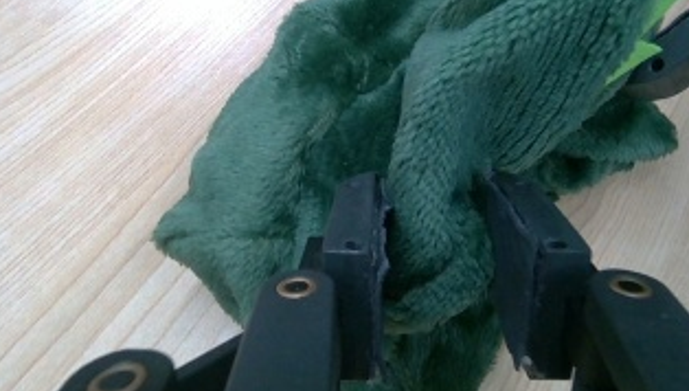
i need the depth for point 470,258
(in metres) 0.092 m
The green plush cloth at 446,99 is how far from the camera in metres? 0.086 m
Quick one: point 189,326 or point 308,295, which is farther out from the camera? point 189,326
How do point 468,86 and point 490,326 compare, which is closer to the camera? point 468,86
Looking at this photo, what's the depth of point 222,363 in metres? 0.069 m
